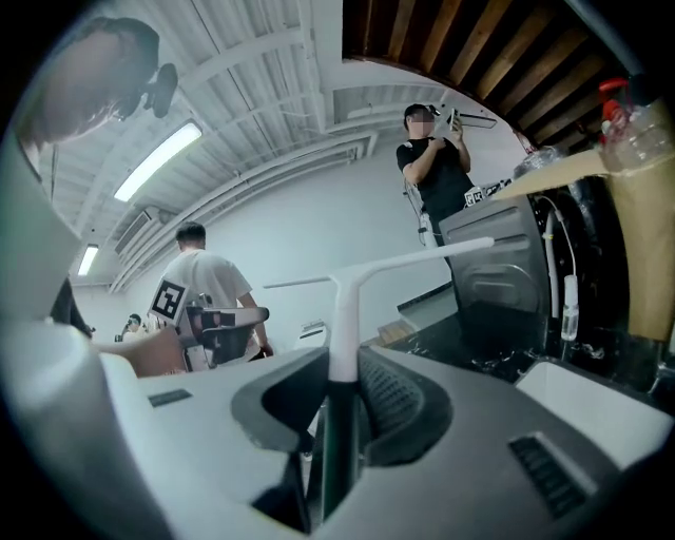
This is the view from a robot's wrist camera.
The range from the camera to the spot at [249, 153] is 1.59 m.
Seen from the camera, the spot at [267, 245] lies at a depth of 2.05 m.
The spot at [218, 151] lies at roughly 1.33 m from the camera.
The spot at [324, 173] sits 2.09 m from the camera.
